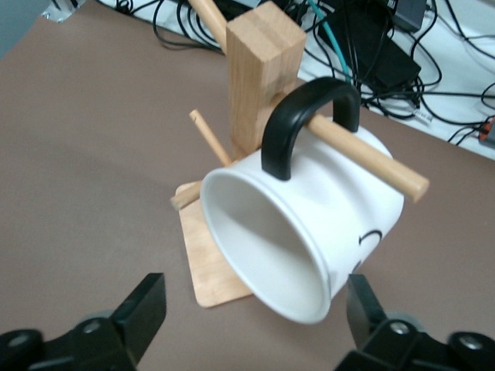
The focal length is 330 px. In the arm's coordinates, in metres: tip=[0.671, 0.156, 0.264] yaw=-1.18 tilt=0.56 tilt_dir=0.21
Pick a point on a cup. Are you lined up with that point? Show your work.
Cup: pixel (295, 214)
Going straight down, the gripper lands at: (246, 318)
Error right in the image ≈ 0.015 m
Error up in the image ≈ 0.029 m
Image right, in the arm's axes = (cos(yaw), sin(yaw)) = (cos(-1.18), sin(-1.18)) = (0.381, -0.925)
Image up, in the arm's axes = (-sin(yaw), cos(yaw)) = (0.925, 0.381)
Move = error right * image right + error up * image up = 0.015 * (0.381, -0.925) + 0.029 * (0.925, 0.381) = (0.033, -0.003) m
Target = tip + move = (0.671, 0.156) + (0.033, -0.003) = (0.704, 0.153) m
Distance to move = sqrt(0.033^2 + (-0.003)^2) = 0.033 m
Lined up (within 0.02 m)? 0.033 >= 0.02, so no
